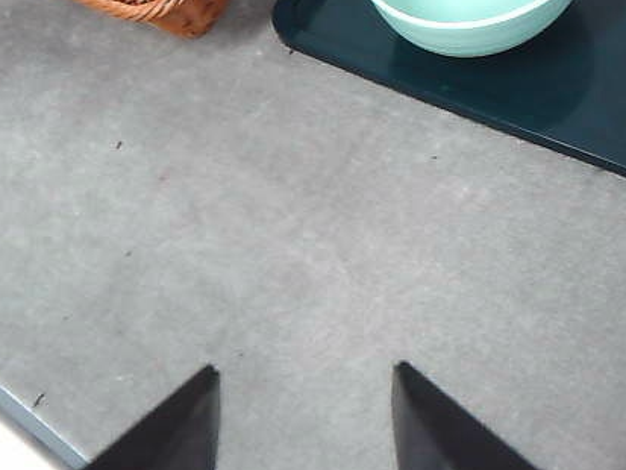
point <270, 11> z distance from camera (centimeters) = 43.3
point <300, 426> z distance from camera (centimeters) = 32.5
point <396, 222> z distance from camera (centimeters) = 35.2
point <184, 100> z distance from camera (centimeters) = 42.3
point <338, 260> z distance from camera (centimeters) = 35.2
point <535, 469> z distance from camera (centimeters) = 8.6
